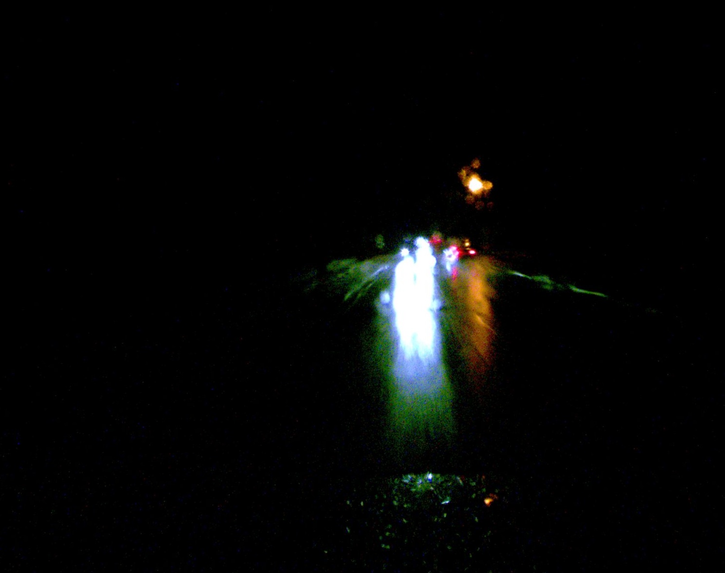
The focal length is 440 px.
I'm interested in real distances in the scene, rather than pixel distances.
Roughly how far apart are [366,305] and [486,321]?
13.6ft

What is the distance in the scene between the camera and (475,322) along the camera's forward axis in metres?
9.09

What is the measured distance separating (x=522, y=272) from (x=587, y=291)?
24.2ft

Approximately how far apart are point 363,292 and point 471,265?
11.2 metres

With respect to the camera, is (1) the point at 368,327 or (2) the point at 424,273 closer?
(1) the point at 368,327

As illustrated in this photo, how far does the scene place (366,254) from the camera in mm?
38326

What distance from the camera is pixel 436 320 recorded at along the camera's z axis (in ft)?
30.6

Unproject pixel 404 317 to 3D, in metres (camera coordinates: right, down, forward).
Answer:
(0.97, 0.71, 10.24)

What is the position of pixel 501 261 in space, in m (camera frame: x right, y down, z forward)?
(8.96, -1.58, 27.96)

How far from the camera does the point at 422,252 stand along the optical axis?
3931 cm

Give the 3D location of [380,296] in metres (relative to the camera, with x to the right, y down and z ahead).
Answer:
(0.57, 0.31, 14.16)

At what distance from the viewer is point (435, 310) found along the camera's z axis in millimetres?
10946

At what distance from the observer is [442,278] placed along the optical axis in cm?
1923

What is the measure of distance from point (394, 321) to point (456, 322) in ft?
4.58

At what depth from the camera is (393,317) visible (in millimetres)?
10160

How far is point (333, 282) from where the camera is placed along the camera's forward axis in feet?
59.2

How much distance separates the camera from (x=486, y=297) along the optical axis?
12584mm

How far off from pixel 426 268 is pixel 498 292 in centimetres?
1265

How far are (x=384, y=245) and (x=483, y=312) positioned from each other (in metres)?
44.8
